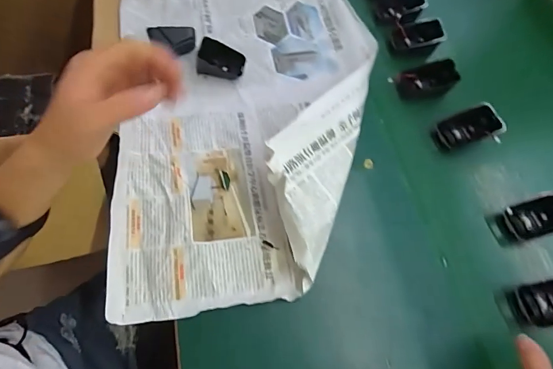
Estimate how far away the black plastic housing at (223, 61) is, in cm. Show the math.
Edge pixels: (197, 54), (245, 64)
Real span ≈ 7.0 cm
Span in the image = √((245 − 197)² + (64 − 54)²) = 49 px
Focal length ≈ 350 px
Distance from the camera = focal length × real span ÷ span in the image = 350 × 7.0 ÷ 49 = 50.0 cm
